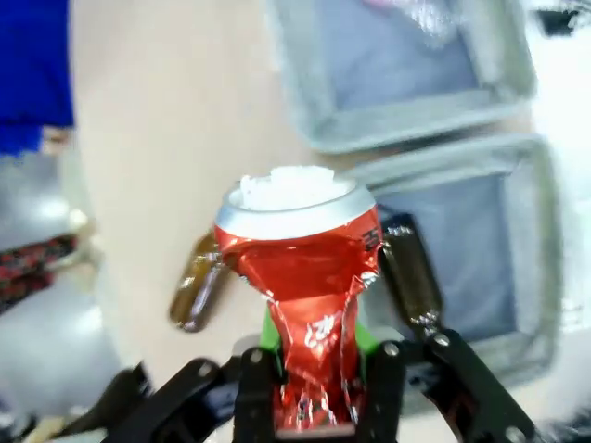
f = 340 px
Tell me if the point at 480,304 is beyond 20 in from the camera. no
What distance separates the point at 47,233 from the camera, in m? Roughly 1.548 m.
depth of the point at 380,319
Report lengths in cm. It's roughly 37.3 cm from the lens.
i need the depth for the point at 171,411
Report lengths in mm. Estimated at 85 mm.
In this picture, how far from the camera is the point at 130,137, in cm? Looks like 40.8 cm.
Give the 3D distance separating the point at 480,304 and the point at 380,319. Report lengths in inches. Somewhere around 4.9 in.
